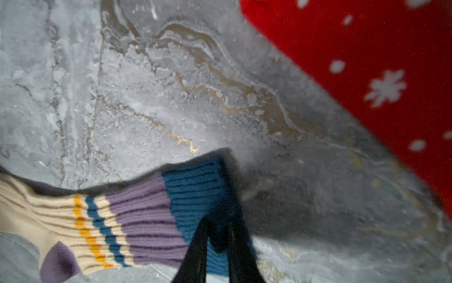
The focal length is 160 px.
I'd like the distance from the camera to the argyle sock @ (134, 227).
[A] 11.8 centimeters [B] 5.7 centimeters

[A] 11.8 centimeters

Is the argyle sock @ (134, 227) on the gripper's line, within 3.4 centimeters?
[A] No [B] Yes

[A] No

